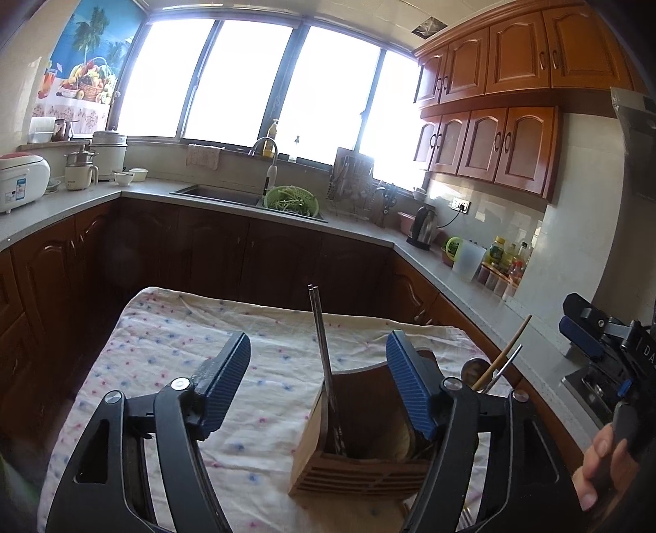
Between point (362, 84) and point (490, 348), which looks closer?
point (490, 348)

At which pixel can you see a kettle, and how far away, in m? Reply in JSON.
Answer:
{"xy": [424, 226], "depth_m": 1.292}

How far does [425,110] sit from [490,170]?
0.77 meters

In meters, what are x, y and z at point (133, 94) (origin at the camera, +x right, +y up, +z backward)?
(-1.454, 1.398, -1.253)

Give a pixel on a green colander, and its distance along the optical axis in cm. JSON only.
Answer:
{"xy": [292, 201], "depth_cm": 136.6}

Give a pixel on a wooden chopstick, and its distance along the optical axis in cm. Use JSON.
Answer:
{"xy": [502, 356], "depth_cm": 17.6}

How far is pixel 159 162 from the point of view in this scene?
1392 millimetres

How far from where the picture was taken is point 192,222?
3.516 ft

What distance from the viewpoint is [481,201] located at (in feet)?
4.24

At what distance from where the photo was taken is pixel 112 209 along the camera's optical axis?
904 mm

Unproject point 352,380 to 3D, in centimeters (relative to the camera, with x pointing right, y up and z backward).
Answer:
(3.1, -9.2, -19.4)

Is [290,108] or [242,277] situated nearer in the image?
[242,277]

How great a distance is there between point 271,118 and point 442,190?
1381 millimetres

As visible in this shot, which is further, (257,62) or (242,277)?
(257,62)

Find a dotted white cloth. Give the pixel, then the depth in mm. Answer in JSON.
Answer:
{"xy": [185, 340], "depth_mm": 359}

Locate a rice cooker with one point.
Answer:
(21,181)

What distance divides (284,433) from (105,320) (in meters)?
1.31

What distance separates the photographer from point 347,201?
1531mm

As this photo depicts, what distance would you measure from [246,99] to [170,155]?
2.218ft

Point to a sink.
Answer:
(222, 195)

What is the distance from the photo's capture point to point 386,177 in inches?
72.03

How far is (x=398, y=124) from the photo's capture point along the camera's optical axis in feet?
5.53

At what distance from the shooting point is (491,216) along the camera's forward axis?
119.3 cm
